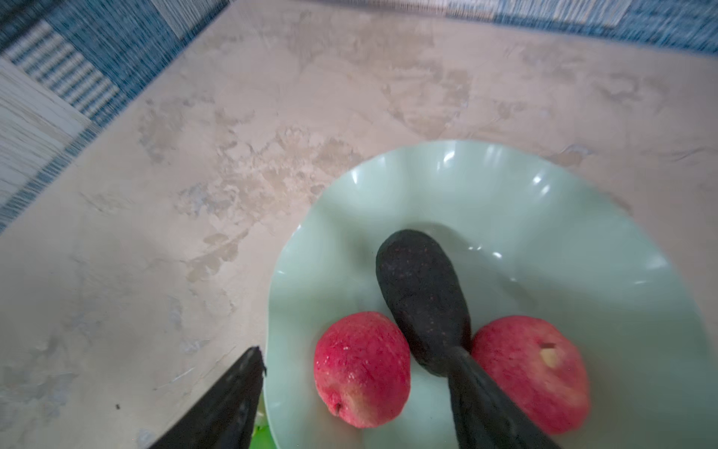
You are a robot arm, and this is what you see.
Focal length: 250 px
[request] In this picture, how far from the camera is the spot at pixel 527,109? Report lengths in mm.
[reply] 256 mm
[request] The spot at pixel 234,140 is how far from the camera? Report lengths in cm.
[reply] 32.2 cm
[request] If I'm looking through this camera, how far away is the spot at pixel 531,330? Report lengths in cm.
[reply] 14.2 cm
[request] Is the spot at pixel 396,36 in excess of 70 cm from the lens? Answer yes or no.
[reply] no
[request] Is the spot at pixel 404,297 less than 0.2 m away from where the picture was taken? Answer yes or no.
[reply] yes
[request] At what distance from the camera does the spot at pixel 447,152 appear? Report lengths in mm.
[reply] 185 mm
